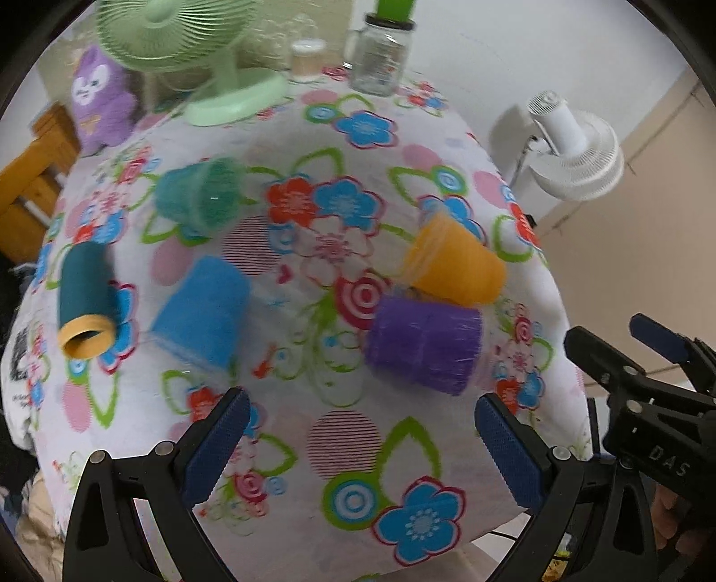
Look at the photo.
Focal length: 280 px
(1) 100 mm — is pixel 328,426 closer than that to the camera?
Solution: No.
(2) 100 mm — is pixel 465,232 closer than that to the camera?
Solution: No.
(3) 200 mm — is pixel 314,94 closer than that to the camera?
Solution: No.
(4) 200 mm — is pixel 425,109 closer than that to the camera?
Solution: No.
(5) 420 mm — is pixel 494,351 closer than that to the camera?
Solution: Yes.
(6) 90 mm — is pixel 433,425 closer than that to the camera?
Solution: No.
